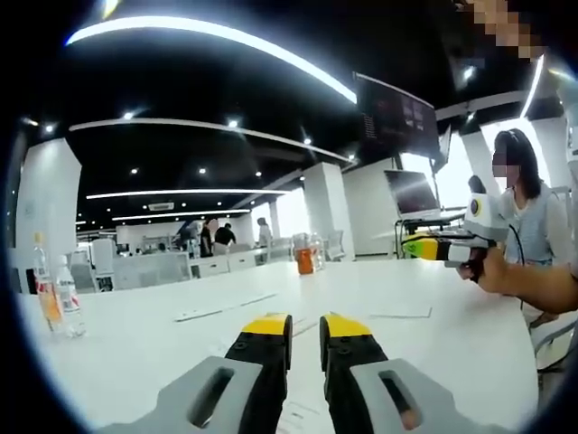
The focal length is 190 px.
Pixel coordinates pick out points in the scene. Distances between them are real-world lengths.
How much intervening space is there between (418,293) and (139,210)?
22.753ft

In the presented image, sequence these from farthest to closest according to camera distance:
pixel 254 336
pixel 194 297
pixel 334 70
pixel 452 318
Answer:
pixel 334 70, pixel 194 297, pixel 452 318, pixel 254 336

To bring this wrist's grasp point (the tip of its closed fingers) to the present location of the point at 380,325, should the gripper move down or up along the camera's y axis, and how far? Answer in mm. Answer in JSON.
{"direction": "down", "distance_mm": 111}

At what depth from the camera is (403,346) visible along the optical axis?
0.181 metres

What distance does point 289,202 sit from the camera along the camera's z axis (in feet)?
18.301

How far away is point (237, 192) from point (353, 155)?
3.362m

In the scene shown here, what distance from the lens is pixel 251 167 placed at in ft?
14.398

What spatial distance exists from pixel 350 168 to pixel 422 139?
13.961 ft

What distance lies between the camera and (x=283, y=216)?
5553mm

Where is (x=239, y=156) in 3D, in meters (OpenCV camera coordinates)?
(-1.309, -1.429, 3.818)

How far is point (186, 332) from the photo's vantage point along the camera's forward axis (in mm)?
280

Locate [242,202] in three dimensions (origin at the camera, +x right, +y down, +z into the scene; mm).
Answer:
(-1774, -618, 5661)

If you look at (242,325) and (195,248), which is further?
(195,248)

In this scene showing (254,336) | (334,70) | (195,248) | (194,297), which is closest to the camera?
(254,336)

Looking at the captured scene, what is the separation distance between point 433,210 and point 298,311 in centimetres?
84.3

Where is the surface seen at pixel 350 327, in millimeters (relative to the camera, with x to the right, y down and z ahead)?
(25, 52, 83)

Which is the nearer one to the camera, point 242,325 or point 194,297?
point 242,325

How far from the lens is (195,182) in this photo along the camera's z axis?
4366 mm

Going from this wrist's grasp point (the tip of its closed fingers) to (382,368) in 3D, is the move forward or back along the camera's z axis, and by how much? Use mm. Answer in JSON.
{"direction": "back", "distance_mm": 75}

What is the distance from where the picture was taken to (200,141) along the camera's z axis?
9.727 feet

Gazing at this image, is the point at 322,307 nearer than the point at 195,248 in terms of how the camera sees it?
Yes

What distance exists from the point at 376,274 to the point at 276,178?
5030 millimetres

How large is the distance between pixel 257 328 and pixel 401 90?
1.125 m

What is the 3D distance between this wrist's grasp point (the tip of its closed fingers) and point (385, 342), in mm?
180

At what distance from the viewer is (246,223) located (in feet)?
17.873

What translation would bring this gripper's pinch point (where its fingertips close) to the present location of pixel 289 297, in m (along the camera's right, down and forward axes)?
(-0.027, 0.147, 0.356)

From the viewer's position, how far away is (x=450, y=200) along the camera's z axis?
2984 mm
